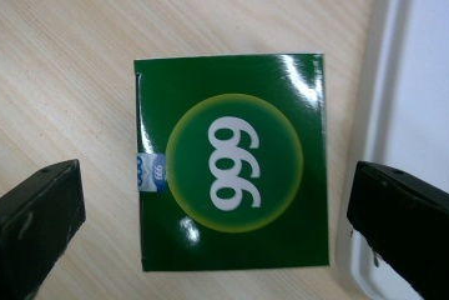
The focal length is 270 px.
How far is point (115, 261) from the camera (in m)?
0.184
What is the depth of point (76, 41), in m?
0.183
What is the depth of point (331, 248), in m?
0.182
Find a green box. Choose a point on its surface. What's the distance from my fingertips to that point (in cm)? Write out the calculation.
Where the fingertips would meet: pixel (211, 165), depth ≈ 11.2 cm
Green box: pixel (232, 165), depth ≈ 10.6 cm
Ahead = object depth - fingertip depth = 10.6 - 11.2 = -0.6 cm
Right of the fingertips ≈ 0.8 cm
Down from the fingertips ≈ 0.0 cm
Distance = √(ahead² + right² + down²) = √((-0.6)² + 0.8² + 0.0²) = 1.0 cm
